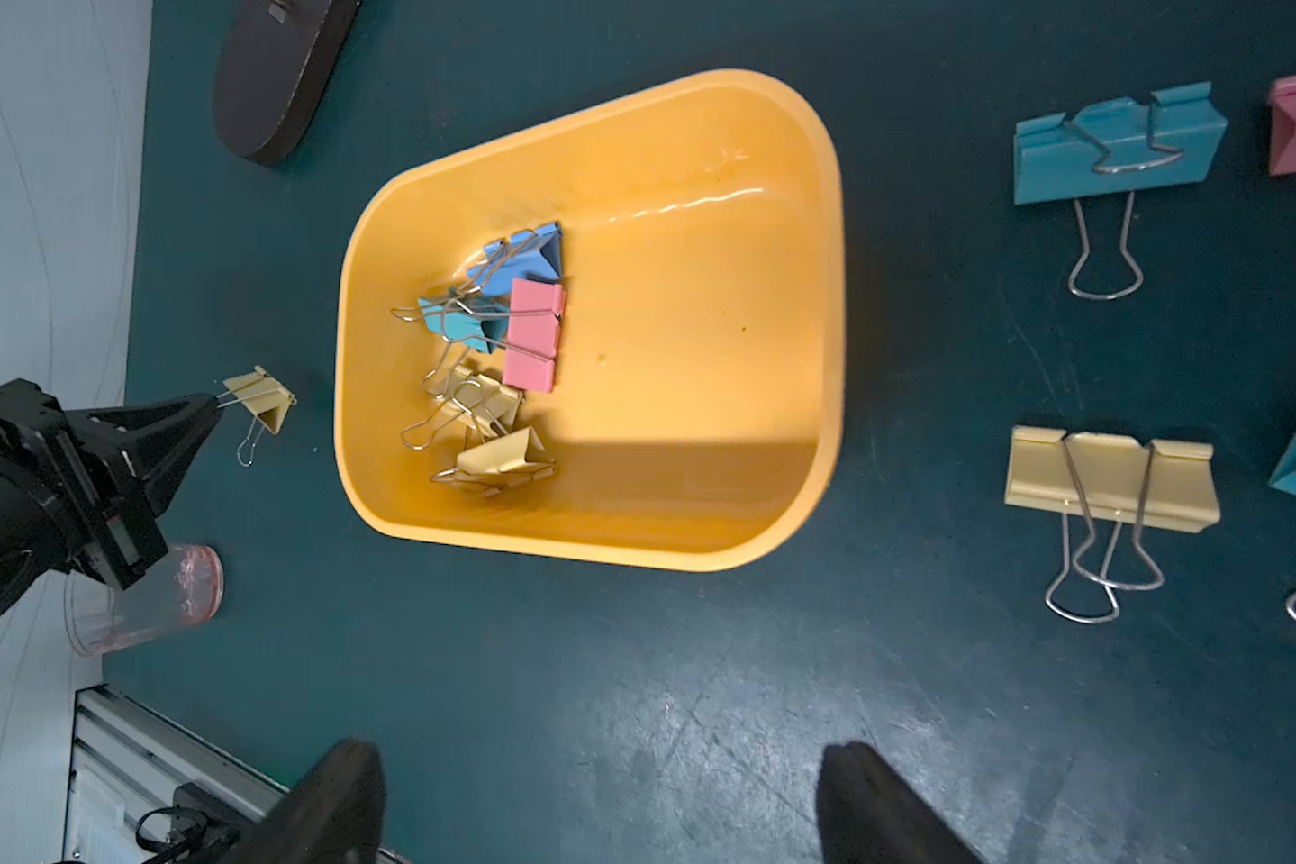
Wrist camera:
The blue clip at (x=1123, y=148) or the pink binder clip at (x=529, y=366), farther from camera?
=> The pink binder clip.
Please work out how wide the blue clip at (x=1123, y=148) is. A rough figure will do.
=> Roughly 3 cm.
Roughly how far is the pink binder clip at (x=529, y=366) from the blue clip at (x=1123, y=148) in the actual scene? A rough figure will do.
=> Roughly 24 cm.
